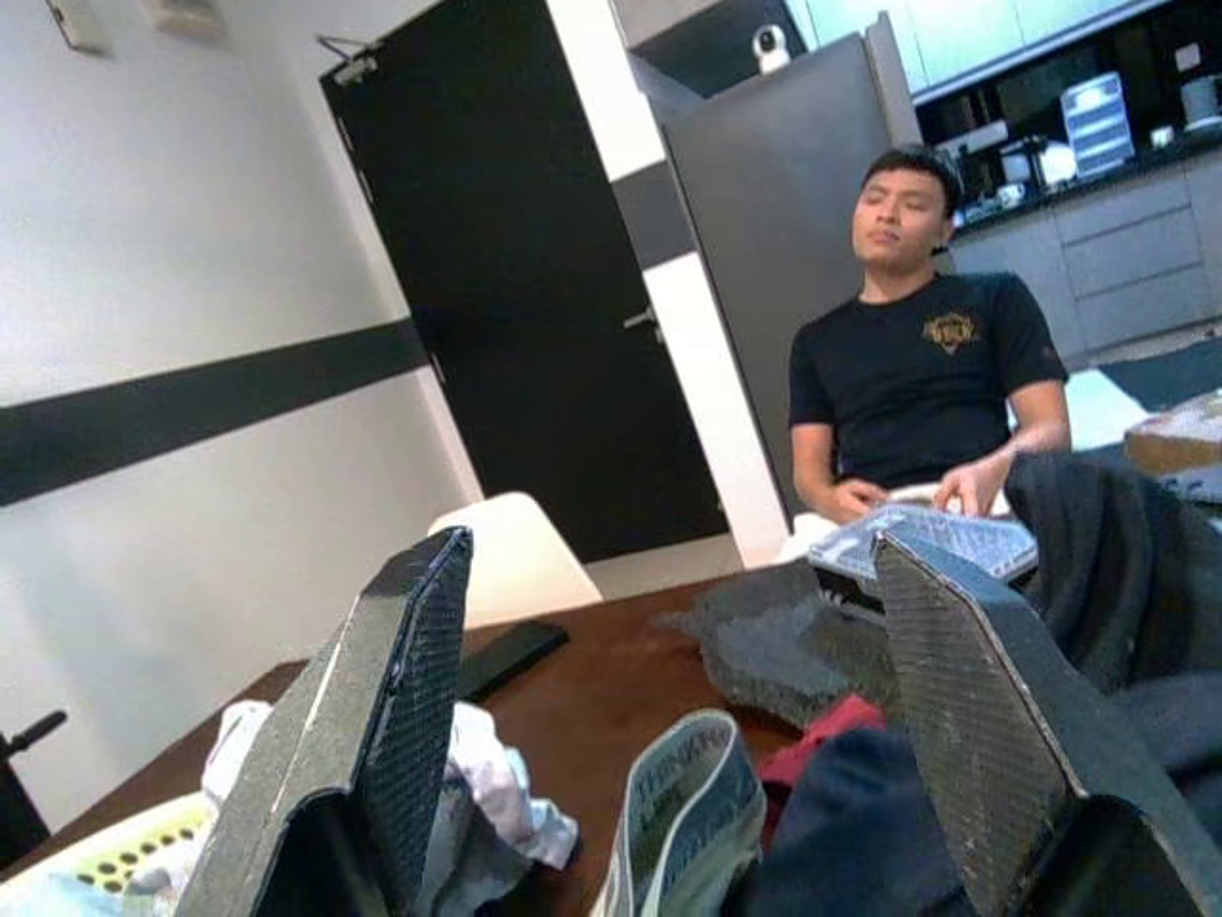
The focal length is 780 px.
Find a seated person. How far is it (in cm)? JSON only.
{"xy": [925, 394], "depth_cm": 122.8}
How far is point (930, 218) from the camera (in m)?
1.25
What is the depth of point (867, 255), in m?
1.29
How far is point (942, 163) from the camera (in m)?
1.26
